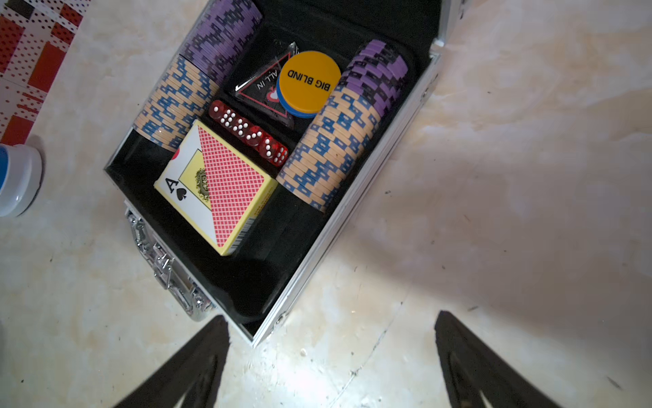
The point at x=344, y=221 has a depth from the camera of 7 inches.
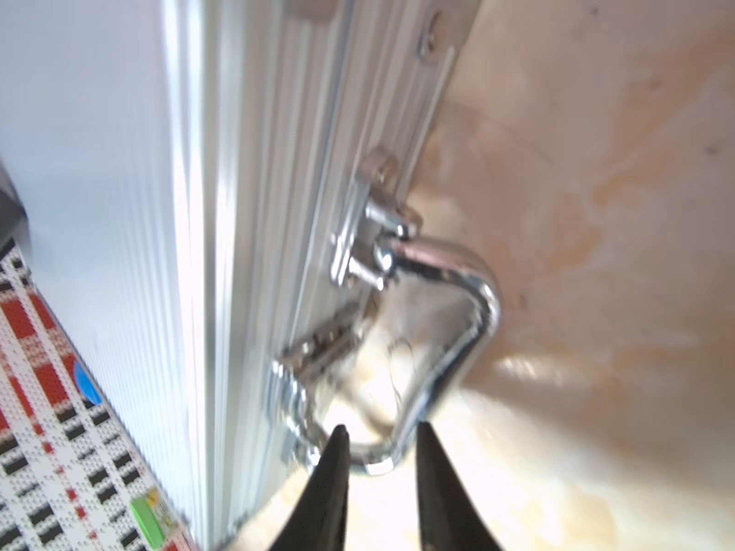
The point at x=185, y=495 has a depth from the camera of 5 inches.
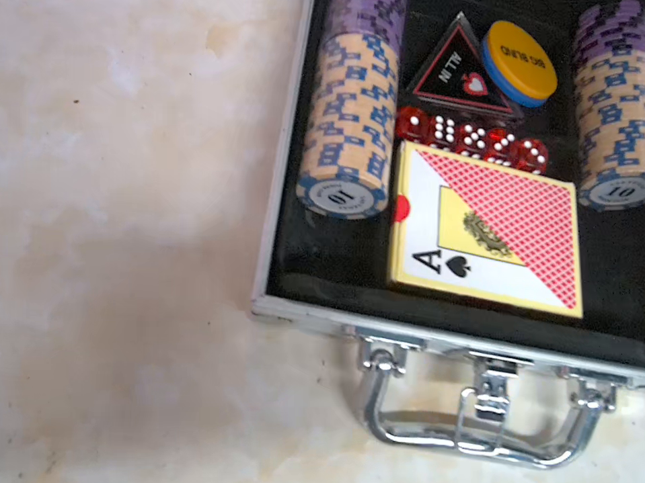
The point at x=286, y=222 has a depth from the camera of 8 inches.
